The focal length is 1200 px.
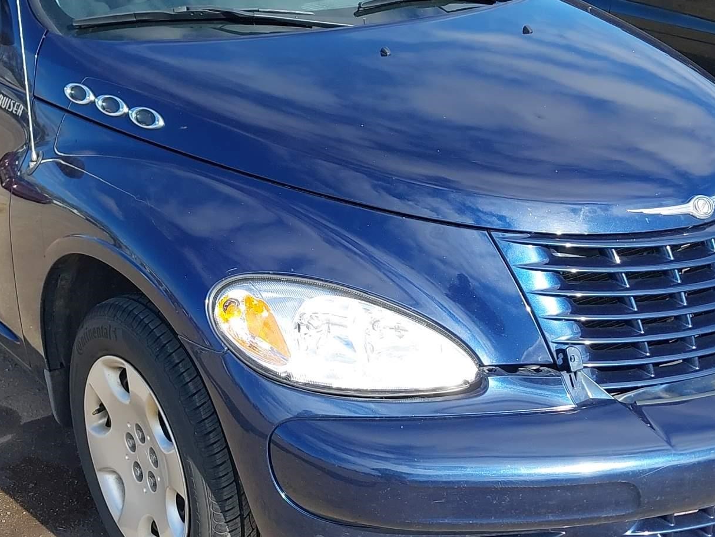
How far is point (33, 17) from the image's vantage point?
3050 millimetres

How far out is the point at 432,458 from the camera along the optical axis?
226cm

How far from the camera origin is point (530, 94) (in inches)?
113

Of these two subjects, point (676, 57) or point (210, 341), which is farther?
point (676, 57)

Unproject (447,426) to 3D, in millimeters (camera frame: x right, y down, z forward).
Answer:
(170, 299, 2294)

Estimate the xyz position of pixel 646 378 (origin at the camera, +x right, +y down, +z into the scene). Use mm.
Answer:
(586, 223, 2480)

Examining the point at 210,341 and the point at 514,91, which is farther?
the point at 514,91

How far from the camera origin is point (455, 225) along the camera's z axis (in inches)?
96.8

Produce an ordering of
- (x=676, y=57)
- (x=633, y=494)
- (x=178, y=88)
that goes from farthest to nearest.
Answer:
(x=676, y=57) → (x=178, y=88) → (x=633, y=494)

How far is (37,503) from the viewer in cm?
335

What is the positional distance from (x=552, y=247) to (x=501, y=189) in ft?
0.52

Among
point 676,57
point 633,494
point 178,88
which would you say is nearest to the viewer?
point 633,494

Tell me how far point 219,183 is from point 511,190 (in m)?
0.62

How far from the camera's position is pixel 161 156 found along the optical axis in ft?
8.83

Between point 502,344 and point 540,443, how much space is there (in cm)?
21

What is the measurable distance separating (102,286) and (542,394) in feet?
3.70

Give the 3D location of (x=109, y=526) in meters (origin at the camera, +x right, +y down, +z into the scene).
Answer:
(-0.63, 0.66, 3.03)

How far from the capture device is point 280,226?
2.47 m

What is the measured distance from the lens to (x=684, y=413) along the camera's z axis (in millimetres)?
2410

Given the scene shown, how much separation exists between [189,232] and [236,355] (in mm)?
306

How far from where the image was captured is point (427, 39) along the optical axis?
3.13m

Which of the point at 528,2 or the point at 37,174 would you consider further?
the point at 528,2

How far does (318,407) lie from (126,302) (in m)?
0.61
